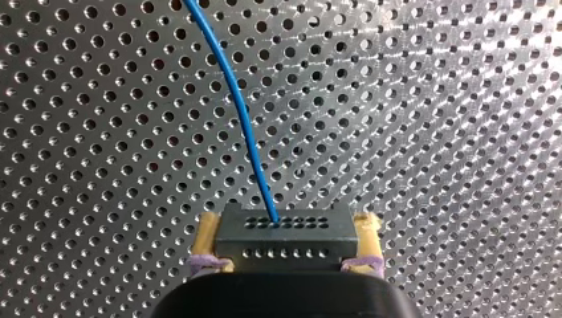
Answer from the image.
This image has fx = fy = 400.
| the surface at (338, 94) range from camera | 0.323 meters |
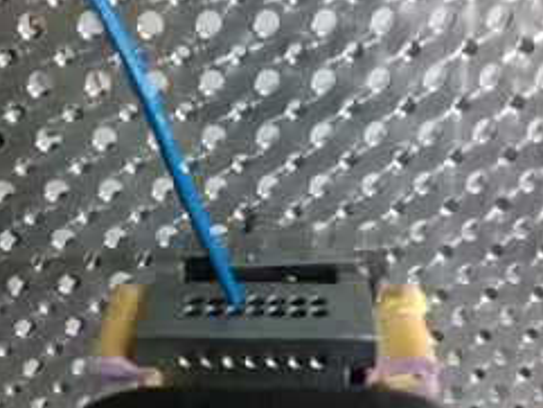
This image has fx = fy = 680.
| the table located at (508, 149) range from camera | 0.258 meters |
